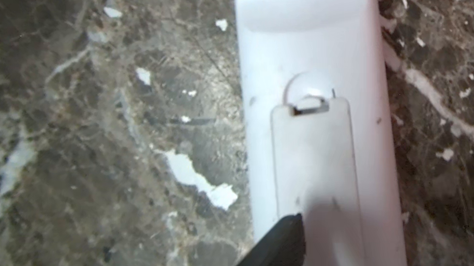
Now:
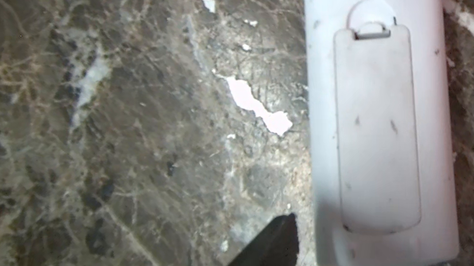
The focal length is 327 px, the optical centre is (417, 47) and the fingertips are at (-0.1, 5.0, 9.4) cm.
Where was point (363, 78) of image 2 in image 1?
[302, 156]
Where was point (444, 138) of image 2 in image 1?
[392, 208]
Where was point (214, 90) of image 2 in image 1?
[153, 166]
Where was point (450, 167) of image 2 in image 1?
[399, 235]
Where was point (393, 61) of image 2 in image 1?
[333, 136]
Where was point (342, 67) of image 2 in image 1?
[280, 146]
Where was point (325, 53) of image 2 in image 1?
[262, 131]
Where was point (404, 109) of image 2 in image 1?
[346, 185]
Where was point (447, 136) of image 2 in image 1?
[394, 205]
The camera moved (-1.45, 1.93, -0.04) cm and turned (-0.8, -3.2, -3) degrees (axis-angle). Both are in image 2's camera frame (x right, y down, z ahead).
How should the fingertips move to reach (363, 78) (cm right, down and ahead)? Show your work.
Same point in image 1: (302, 156)
Lens distortion: small
With the camera's turn undone = (302, 156) rotated by (0.8, 3.2, 3) degrees = (317, 143)
Shift in y = 143 - 78 = 65 px
Pixels from centre = 143 - 47 = 96 px
Depth = (focal length · move down - pixels from centre · move ahead) / shift = (327 · 1.93 - 96 · (-0.04)) / 65 = (631.11 - (-3.84)) / 65 = 634.95 / 65 = 9.8 cm
Right of the camera = (x - centre x) · depth / focal length = (363 - 417) · 9.8 / 327 = -1.6 cm
Down from the camera = (y - centre y) · depth / focal length = (78 - 47) · 9.8 / 327 = 0.9 cm
Offset = (right, down, depth) - fingertips = (-1.6, 0.9, 9.8) - (-0.1, 5.0, 9.4) = (-1.5, -4.1, 0.4) cm
Between the fingers? no
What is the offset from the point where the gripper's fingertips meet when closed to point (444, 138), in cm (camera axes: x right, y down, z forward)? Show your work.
Same point in image 1: (392, 208)
Lens distortion: small, but non-square pixels can throw off triangulation
Estimated depth ≈ 10.9 cm
Right of the camera = (x - centre x) · depth / focal length = (444 - 417) · 10.9 / 327 = 0.9 cm
Down from the camera = (y - centre y) · depth / focal length = (138 - 47) · 10.9 / 327 = 3.0 cm
Offset = (right, down, depth) - fingertips = (0.9, 3.0, 10.9) - (-0.1, 5.0, 9.4) = (1.0, -2.0, 1.5) cm
Between the fingers? no
